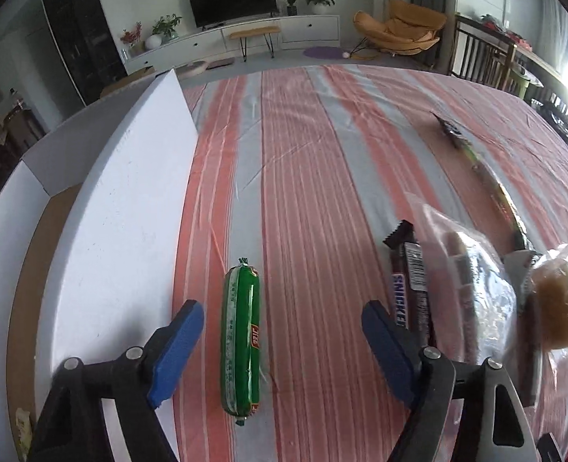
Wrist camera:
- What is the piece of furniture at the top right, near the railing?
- It is a tan lounge chair.
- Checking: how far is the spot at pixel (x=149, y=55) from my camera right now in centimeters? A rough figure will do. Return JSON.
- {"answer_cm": 183}
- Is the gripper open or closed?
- The gripper is open.
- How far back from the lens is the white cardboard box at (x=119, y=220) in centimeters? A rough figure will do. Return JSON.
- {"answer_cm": 11}
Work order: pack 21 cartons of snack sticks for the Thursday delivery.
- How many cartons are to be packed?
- 21 cartons
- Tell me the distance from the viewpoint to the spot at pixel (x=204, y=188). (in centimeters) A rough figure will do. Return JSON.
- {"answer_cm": 23}
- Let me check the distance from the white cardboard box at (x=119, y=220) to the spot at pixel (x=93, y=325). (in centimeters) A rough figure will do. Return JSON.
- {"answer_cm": 6}
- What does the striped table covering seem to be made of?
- Woven fabric
